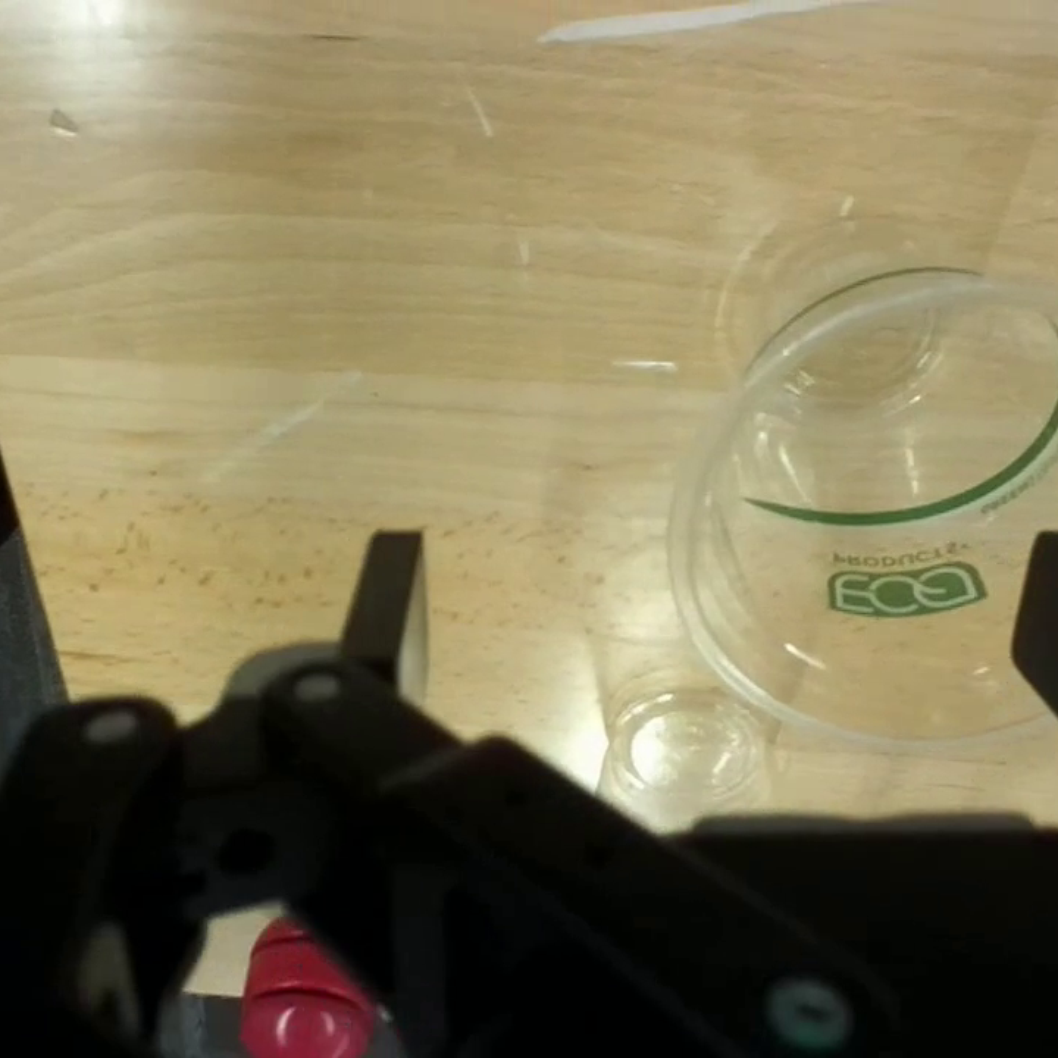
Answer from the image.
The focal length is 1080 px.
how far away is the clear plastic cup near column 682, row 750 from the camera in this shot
Roughly 36.4 cm

